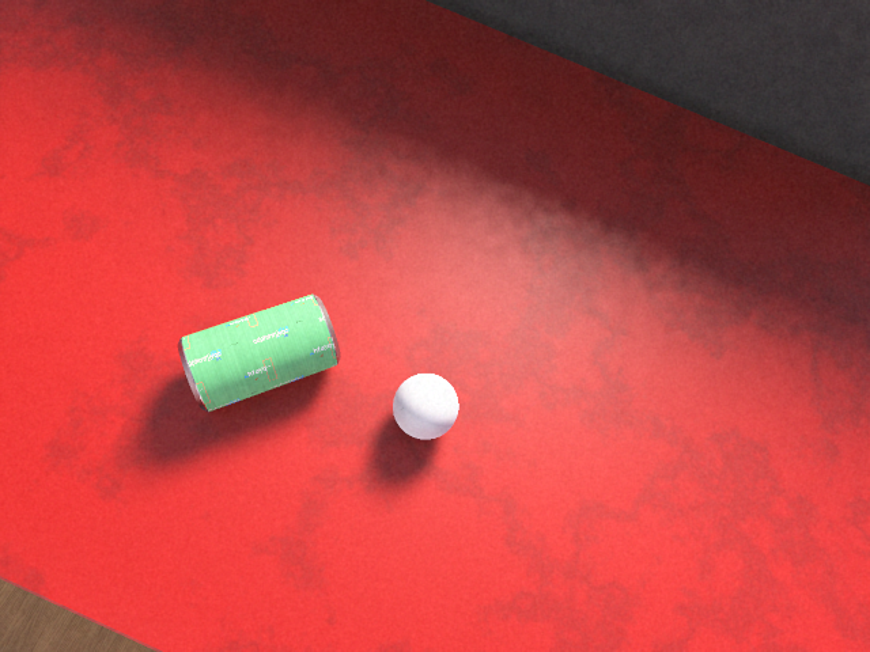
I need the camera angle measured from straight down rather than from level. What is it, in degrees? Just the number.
24

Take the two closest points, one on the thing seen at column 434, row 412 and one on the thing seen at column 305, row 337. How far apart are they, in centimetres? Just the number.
6

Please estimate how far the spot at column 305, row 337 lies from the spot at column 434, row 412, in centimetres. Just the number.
12

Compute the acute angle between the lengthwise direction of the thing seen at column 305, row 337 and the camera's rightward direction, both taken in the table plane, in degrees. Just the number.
24

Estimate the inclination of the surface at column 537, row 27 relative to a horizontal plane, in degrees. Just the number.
90

